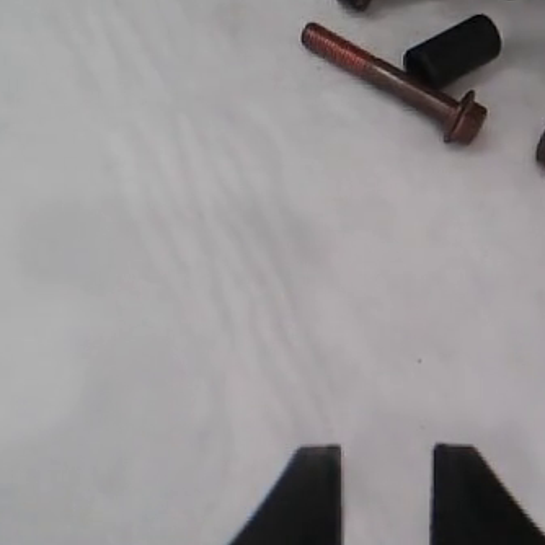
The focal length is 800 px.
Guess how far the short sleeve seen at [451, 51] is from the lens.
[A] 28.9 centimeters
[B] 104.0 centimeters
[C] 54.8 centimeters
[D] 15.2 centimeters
A
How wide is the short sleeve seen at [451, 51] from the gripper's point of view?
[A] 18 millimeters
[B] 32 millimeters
A
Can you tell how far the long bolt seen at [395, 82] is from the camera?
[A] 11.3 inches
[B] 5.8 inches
A
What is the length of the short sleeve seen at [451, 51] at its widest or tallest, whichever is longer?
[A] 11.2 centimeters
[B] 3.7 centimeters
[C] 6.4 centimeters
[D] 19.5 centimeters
B
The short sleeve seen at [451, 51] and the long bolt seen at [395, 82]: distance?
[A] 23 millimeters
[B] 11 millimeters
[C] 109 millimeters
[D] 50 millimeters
A
